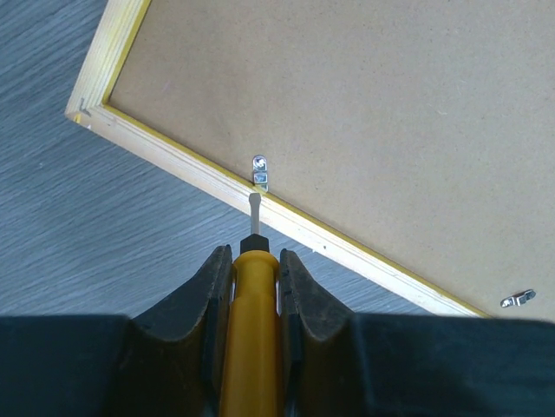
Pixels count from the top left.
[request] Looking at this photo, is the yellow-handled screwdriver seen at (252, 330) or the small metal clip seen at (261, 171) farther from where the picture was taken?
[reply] The small metal clip
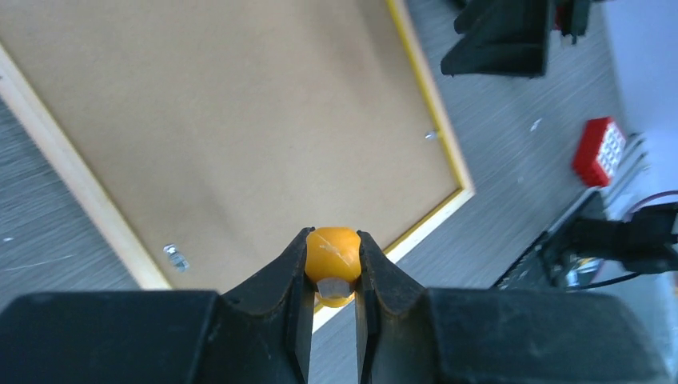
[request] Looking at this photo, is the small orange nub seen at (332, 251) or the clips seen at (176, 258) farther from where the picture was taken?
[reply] The clips
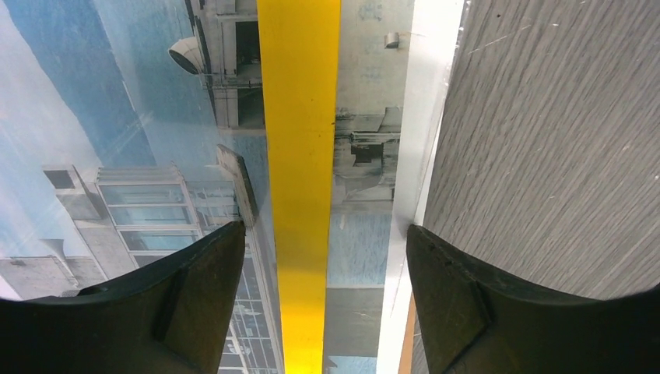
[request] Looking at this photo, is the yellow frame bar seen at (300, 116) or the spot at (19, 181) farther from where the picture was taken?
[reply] The spot at (19, 181)
